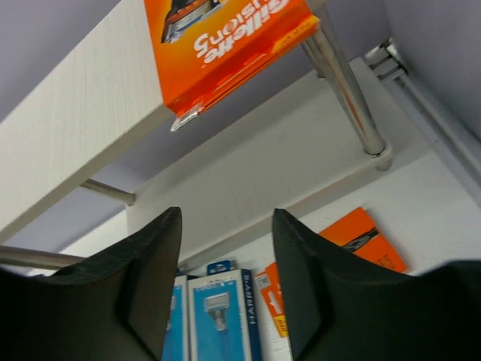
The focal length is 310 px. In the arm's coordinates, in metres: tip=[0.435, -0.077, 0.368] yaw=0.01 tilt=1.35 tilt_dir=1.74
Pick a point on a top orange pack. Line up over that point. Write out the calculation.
Top orange pack: at (217, 32)
Going straight down, the gripper lands at: (242, 218)
Error right in the picture ≈ 0.001 m
Error up in the picture ≈ 0.111 m
Picture right, in the arm's axes = (cos(yaw), sin(yaw)) = (cos(0.01), sin(0.01)) = (1.000, 0.010)
Picture up, in the arm's axes = (-sin(yaw), cos(yaw)) = (-0.010, 1.000)
Move = error right × picture right + error up × picture up = 0.001 × (1.000, 0.010) + 0.111 × (-0.010, 1.000) = (0.000, 0.111) m
Goal = tip + move = (0.435, -0.077) + (0.000, 0.111) = (0.435, 0.034) m
Distance to move = √(0.000² + 0.111²) = 0.111 m
Lined up to begin with (within 0.02 m)? 0.111 ≥ 0.02, so no
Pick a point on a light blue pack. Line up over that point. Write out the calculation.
Light blue pack: at (224, 329)
Going straight down, the gripper lands at: (242, 218)
Error right in the picture ≈ -0.225 m
Error up in the picture ≈ -0.068 m
Picture right, in the arm's axes = (cos(yaw), sin(yaw)) = (cos(0.01), sin(0.01)) = (1.000, 0.010)
Picture up, in the arm's axes = (-sin(yaw), cos(yaw)) = (-0.010, 1.000)
Move = error right × picture right + error up × picture up = -0.225 × (1.000, 0.010) + (-0.068) × (-0.010, 1.000) = (-0.224, -0.070) m
Goal = tip + move = (0.435, -0.077) + (-0.224, -0.070) = (0.211, -0.147) m
Distance to move = √((-0.224)² + (-0.070)²) = 0.235 m
Lined up to begin with (within 0.02 m)? 0.235 ≥ 0.02, so no
